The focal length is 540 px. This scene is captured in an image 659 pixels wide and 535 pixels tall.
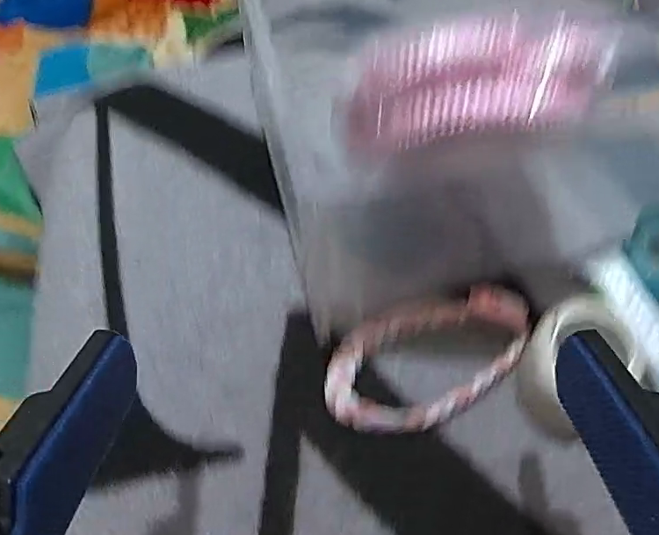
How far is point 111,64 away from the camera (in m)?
0.480

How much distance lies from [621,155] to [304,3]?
169 millimetres

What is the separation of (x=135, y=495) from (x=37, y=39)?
0.509 metres

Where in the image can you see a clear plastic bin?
(524,112)

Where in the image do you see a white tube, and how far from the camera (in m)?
[655,322], 0.165 m

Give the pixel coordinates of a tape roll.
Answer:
(540, 380)

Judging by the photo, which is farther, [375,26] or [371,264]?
[375,26]

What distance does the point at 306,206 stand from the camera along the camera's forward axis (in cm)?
12.8

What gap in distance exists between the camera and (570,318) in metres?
0.156

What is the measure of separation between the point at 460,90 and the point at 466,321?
0.094 m

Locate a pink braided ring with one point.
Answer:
[427, 357]

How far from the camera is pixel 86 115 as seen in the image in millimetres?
265

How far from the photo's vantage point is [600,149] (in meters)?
0.146

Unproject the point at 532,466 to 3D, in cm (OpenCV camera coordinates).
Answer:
(6.2, 6.4, 15.4)

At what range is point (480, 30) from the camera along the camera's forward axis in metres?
0.116

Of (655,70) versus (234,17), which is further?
(234,17)

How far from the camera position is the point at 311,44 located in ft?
0.874

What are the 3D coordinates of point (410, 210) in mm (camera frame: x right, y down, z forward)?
(22, -15, 142)

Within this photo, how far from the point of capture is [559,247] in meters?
0.192

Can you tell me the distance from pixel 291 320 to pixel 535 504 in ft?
0.339

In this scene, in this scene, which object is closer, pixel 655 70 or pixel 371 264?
pixel 371 264
